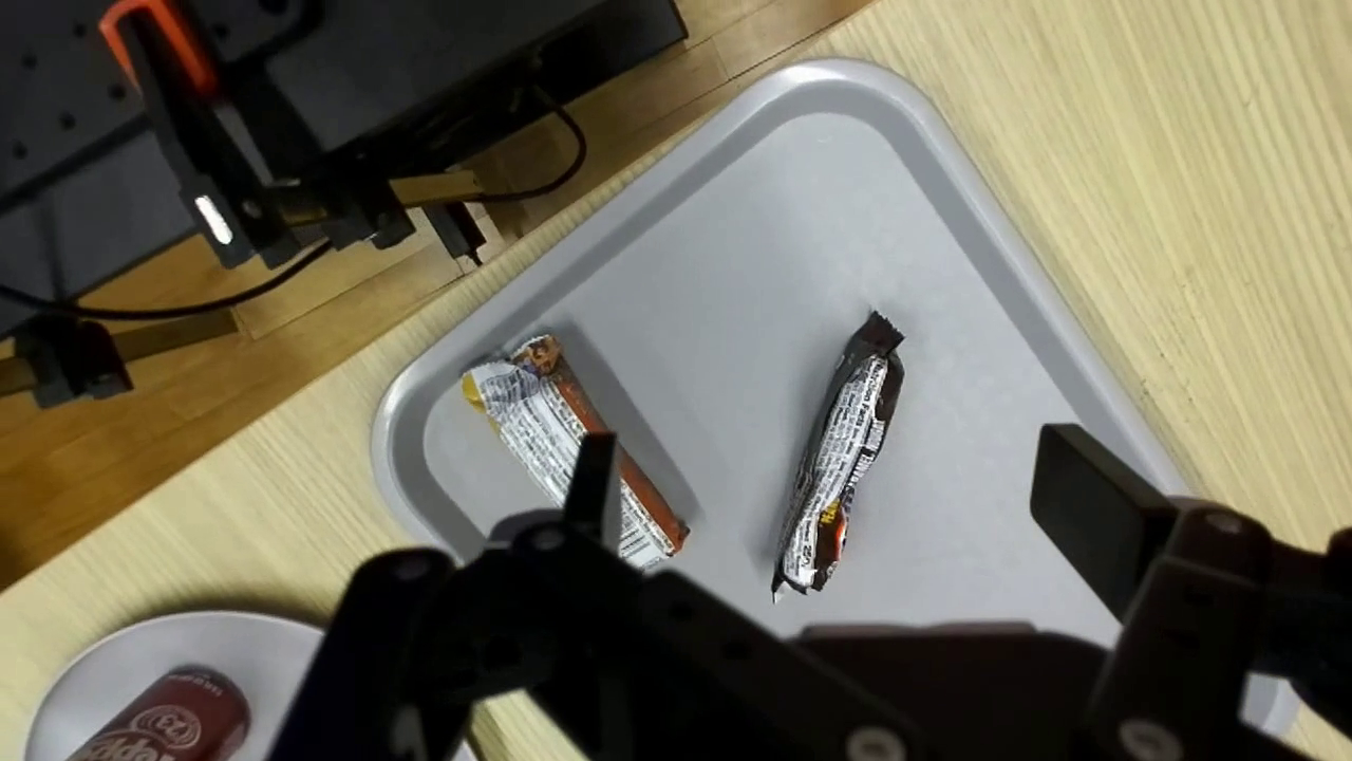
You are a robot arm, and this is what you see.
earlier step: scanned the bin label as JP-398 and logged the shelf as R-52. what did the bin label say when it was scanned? JP-398
Roughly how far is the dark-wrapped bar at (841, 456) from the orange-and-white bar at (549, 423) in the actual scene? Reply in plain English. The orange-and-white bar at (549, 423) lies at a distance from the dark-wrapped bar at (841, 456) of about 130mm.
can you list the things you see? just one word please snacks
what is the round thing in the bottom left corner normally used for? holding or serving food
Estimate the distance from the camera to the dark-wrapped bar at (841, 456). Reply in plain English. From the look of it, the dark-wrapped bar at (841, 456) is 344mm from the camera.
In the real world, how wide is the dark-wrapped bar at (841, 456)? Reply in plain English. The span of the dark-wrapped bar at (841, 456) from edge to edge is 28mm.
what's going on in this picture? a black robot gripper is held over a grey tray with two wrapped snack bars on a light wooden table, with a dark red can on a plate nearby.
